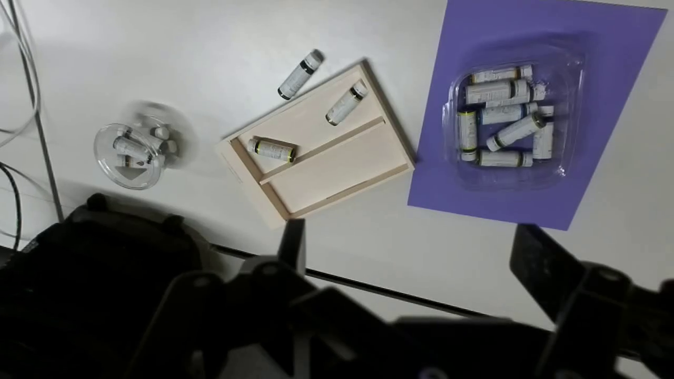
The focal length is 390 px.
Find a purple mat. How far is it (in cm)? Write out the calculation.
Position in the image: (606, 68)
Opposite edges: (430, 86), (616, 123)
Span in pixels = sqrt((616 - 430)^2 + (123 - 86)^2) = 190 px
Physical span: about 26.3 cm
Depth = focal length * physical span / span in pixels = 390 * 26.3 / 190 = 54.0 cm
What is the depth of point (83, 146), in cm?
72.5
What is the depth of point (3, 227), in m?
0.867
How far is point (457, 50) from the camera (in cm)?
53.5
